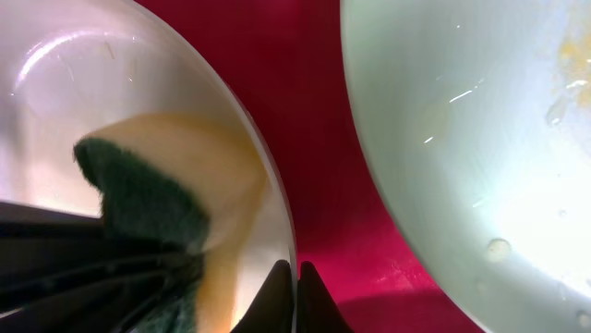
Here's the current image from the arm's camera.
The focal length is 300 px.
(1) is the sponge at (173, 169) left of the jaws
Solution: Yes.
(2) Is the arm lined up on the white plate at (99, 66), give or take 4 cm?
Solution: No.
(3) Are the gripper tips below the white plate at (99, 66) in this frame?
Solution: Yes.
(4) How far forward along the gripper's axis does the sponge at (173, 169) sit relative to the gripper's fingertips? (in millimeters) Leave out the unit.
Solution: 16
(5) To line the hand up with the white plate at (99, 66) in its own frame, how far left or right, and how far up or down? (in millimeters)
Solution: 78 to the left, 58 up
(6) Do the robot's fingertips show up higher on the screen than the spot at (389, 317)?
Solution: Yes.
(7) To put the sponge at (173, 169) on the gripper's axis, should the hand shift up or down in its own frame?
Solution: up
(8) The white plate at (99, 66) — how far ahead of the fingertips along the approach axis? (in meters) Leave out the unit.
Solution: 0.052
